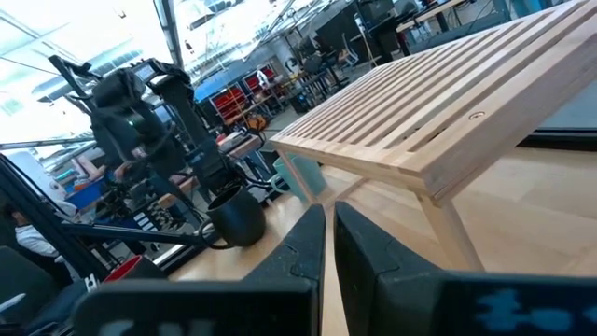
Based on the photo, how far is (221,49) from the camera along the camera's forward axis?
16.186 feet

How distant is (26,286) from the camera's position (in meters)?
2.35

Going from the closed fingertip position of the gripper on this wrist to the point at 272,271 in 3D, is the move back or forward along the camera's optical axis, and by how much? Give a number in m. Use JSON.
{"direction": "back", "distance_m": 0.049}

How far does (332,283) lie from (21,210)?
615 mm

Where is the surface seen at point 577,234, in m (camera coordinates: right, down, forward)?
(0.247, 0.059, 0.262)

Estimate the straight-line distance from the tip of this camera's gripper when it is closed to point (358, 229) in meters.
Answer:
0.03

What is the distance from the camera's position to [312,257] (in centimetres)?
6.7

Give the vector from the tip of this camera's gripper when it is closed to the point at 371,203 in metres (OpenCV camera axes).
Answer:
(0.111, 0.041, 0.389)

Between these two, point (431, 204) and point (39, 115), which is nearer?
point (431, 204)

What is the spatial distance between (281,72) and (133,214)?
3.83 meters

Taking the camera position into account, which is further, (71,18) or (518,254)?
(71,18)

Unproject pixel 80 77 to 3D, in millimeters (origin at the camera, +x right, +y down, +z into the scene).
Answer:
(-1567, -653, 2140)

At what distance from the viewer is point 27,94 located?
3925 mm

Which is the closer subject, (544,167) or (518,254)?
(518,254)

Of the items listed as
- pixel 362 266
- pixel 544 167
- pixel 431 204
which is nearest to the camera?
pixel 362 266

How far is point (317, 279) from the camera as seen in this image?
0.196 ft

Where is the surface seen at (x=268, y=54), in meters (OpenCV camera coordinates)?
(-0.514, -1.935, 5.129)

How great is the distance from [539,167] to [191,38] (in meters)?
5.29

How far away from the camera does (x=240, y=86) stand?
502.5 centimetres

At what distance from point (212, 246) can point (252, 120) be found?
4488mm

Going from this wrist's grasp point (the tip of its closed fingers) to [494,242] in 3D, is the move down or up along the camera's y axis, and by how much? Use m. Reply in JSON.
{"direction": "down", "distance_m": 0.057}

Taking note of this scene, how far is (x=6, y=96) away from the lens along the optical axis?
3.76 meters

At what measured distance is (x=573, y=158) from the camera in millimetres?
343

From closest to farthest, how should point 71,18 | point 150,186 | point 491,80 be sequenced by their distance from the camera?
point 491,80, point 150,186, point 71,18

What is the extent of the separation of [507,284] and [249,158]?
1894mm

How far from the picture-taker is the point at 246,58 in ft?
16.58

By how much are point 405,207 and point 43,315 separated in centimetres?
302.3
